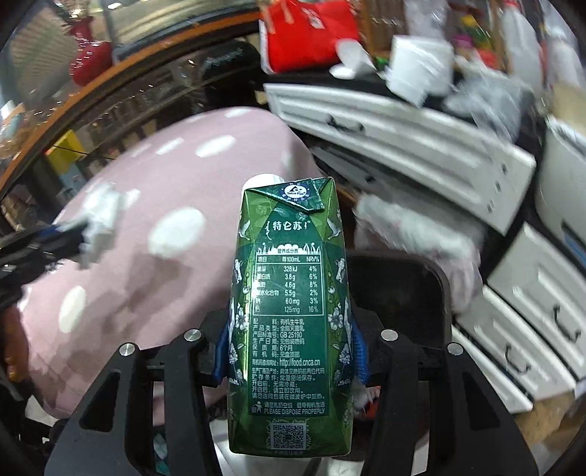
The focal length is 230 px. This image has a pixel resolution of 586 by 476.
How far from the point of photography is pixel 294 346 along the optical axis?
73 millimetres

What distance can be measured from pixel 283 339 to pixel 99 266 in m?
0.279

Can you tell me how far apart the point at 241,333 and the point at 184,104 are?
1424 millimetres

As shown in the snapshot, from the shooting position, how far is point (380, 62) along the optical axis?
412 millimetres

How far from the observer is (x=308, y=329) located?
0.075 meters

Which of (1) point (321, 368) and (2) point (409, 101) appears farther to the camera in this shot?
(2) point (409, 101)

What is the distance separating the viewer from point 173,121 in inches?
43.29

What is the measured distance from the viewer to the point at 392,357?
6.3 centimetres

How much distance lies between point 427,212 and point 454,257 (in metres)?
0.132

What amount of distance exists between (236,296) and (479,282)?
0.495 meters

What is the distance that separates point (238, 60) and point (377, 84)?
113.0cm

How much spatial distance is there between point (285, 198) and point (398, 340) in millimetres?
73

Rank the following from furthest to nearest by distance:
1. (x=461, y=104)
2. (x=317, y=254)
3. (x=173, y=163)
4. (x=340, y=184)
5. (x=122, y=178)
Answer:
(x=340, y=184)
(x=122, y=178)
(x=173, y=163)
(x=461, y=104)
(x=317, y=254)

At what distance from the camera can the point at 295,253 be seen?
88 millimetres

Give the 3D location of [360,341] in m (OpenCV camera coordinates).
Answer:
(0.024, 0.037, 0.074)

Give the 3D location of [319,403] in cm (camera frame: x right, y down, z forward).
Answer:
(0.9, 5.6, 6.3)

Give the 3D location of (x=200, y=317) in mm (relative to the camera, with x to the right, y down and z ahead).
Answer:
(-69, 59, 156)

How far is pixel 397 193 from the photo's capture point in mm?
561

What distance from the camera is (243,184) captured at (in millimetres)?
246

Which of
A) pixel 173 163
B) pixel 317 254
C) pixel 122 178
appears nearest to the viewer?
pixel 317 254

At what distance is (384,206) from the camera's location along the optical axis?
1.763ft

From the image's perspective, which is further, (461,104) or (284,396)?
(461,104)

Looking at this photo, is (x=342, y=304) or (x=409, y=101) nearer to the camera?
(x=342, y=304)
